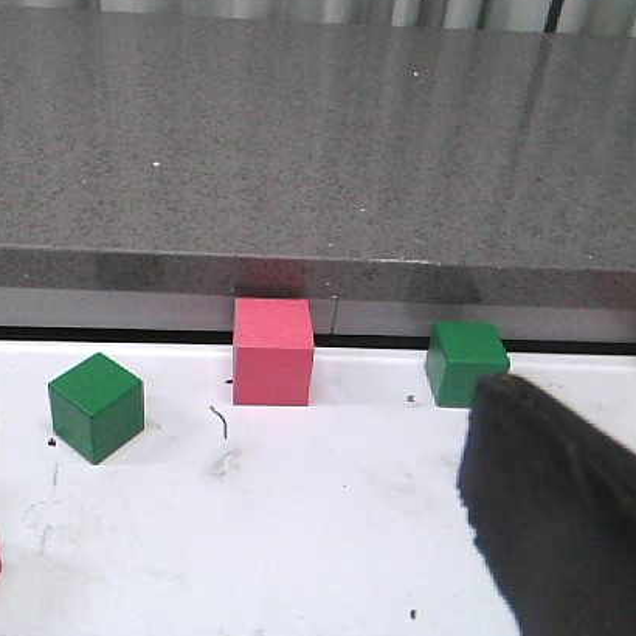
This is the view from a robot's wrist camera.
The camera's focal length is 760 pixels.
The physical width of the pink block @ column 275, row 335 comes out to 5.9 cm.
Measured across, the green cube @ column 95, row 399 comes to 7.2 cm.
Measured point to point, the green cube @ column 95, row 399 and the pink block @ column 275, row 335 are 14.0 cm apart.
